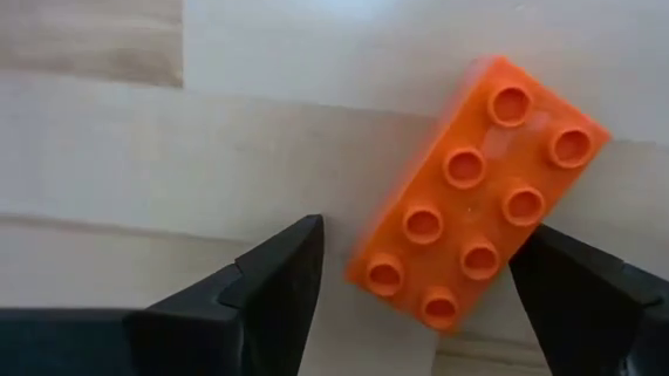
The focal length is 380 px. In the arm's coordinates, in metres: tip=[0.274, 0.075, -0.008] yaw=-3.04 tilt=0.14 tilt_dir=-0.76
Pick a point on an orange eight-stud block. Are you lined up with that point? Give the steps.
Orange eight-stud block: pixel (476, 193)
Where the gripper would land: (415, 232)
Offset right in the image: about 0.012 m
Offset up in the image: about 0.020 m
Image right, in the arm's axes = (cos(yaw), sin(yaw)) = (cos(-3.04), sin(-3.04)) = (-0.995, -0.101)
Image up, in the arm's axes = (-sin(yaw), cos(yaw)) = (0.101, -0.995)
Move = offset right * image right + offset up * image up = 0.012 * (-0.995, -0.101) + 0.020 * (0.101, -0.995) = (-0.010, -0.021) m
Target = tip + move = (0.274, 0.075) + (-0.010, -0.021) = (0.264, 0.054) m
Distance to move = sqrt((-0.010)^2 + (-0.021)^2) = 0.023 m
Lined up (within 0.02 m)? 0.023 >= 0.02, so no
